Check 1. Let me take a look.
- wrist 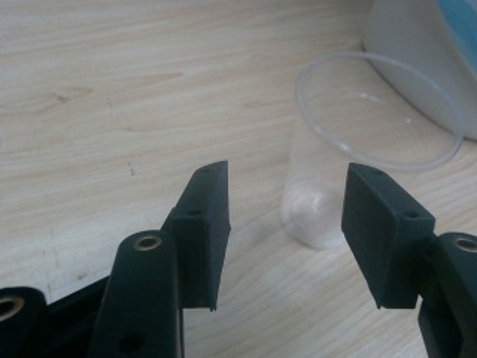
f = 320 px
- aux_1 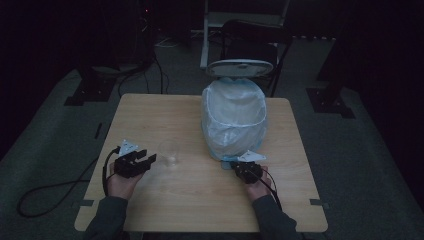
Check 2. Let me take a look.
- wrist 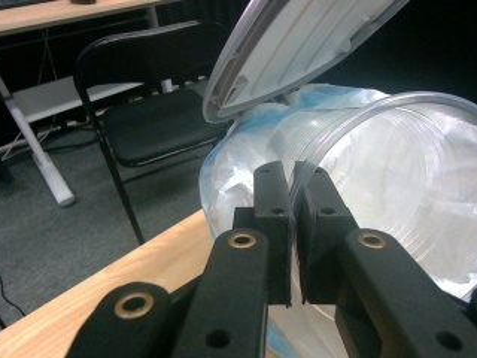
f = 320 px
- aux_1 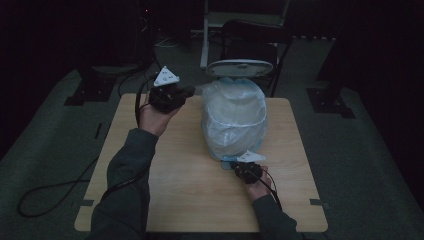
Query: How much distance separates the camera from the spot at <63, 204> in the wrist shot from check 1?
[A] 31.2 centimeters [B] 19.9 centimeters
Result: B
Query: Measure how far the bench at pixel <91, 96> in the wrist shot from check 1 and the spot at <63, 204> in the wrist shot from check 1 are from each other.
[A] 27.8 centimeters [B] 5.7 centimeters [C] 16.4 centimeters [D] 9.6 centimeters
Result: D
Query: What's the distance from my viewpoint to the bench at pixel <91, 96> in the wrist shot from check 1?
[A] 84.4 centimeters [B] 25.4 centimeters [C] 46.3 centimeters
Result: B
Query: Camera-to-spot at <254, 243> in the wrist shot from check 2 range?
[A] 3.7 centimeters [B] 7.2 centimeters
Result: B
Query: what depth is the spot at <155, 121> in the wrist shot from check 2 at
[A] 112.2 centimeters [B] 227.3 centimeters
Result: A
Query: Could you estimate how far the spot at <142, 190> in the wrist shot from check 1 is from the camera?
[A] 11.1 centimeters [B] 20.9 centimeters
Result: B
